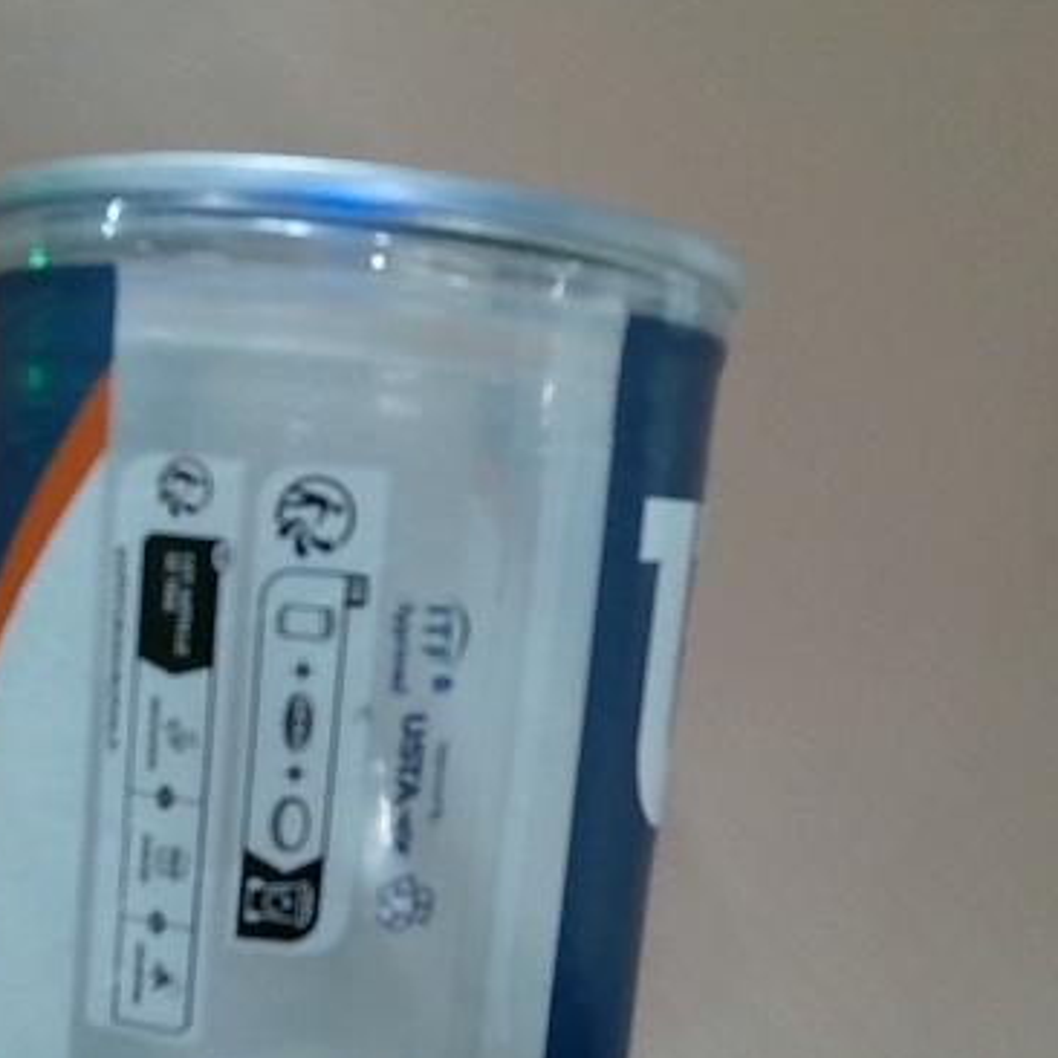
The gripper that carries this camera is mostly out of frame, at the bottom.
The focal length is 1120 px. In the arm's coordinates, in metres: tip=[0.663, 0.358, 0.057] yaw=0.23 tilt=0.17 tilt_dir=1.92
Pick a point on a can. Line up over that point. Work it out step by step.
Can: pixel (348, 437)
Spot straight below the gripper: (309, 1044)
Gap right in the image ≈ 0.010 m
Gap up in the image ≈ 0.070 m
Image right, in the arm's axes = (cos(yaw), sin(yaw)) = (cos(0.23), sin(0.23)) = (0.974, 0.228)
Image up, in the arm's axes = (-sin(yaw), cos(yaw)) = (-0.228, 0.974)
Move = gap right · image right + gap up · image up = 0.010 · (0.974, 0.228) + 0.070 · (-0.228, 0.974) = (-0.006, 0.070) m
New position = tip + move = (0.663, 0.358) + (-0.006, 0.070) = (0.657, 0.428) m
Length of the move = √((-0.006)² + 0.070²) = 0.070 m
Lined up to begin with (within 0.02 m)? 0.070 ≥ 0.02, so no
